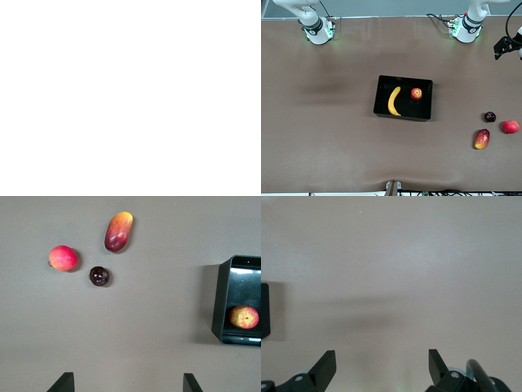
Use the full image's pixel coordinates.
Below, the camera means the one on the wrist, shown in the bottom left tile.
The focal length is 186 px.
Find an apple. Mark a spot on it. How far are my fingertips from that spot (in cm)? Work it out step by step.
Where the fingertips would meet: pixel (128, 382), depth: about 16.4 cm
Apple: pixel (244, 317), depth: about 52.8 cm
Ahead = object depth - fingertip depth = 52.8 - 16.4 = 36.4 cm
Right of the fingertips: about 30.8 cm
Down from the fingertips: about -5.0 cm
Total distance = sqrt(ahead^2 + right^2 + down^2) = sqrt(36.4^2 + 30.8^2 + (-5.0)^2) = 47.9 cm
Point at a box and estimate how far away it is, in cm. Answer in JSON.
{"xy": [217, 311], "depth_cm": 55.3}
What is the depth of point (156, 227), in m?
0.57
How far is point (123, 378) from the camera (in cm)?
64.2
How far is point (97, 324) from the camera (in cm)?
62.1
